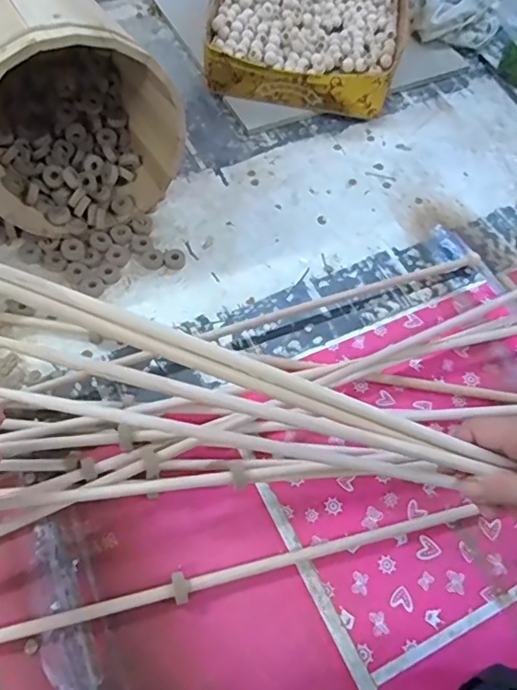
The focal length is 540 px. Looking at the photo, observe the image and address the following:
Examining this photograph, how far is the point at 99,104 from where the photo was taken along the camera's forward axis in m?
0.673

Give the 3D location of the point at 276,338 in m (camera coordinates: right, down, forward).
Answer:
(0.020, -0.007, 0.604)

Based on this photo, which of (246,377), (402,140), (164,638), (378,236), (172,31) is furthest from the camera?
(172,31)

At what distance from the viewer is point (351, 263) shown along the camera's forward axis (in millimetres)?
670

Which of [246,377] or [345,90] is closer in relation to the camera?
[246,377]

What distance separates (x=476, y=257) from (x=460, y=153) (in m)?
0.210

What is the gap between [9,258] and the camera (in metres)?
0.628

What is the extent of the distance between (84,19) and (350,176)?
0.379m

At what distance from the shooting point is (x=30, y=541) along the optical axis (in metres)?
0.468

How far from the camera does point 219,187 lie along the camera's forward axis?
0.716m

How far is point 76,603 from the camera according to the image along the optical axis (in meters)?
0.443

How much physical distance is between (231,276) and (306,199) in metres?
0.163

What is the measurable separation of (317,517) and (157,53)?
740mm

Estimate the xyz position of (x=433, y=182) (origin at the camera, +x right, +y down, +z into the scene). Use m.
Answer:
(0.238, -0.220, 0.750)

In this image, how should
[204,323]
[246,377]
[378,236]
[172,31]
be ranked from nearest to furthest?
[246,377], [204,323], [378,236], [172,31]

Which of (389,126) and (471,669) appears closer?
(471,669)

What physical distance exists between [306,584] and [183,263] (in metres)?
0.379

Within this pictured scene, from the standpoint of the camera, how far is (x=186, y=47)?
85.7cm

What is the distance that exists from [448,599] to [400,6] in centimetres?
87.0

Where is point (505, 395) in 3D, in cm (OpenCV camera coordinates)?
(26.0, 5.4, 57.6)

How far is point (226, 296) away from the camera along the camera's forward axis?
62.9 cm

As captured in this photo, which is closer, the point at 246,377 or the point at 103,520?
the point at 246,377

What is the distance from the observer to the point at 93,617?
43.7cm
